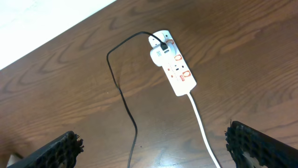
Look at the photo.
Please report the left/right offset of the black plug @ (162, 45) from the gripper.
a: 3.9 cm left
b: 3.9 cm right
-> b: 3.9 cm right
How far forward until the jaws are level with the black plug @ (162, 45)?
a: 151.7 cm
b: 72.7 cm
c: 34.9 cm
-> c: 34.9 cm
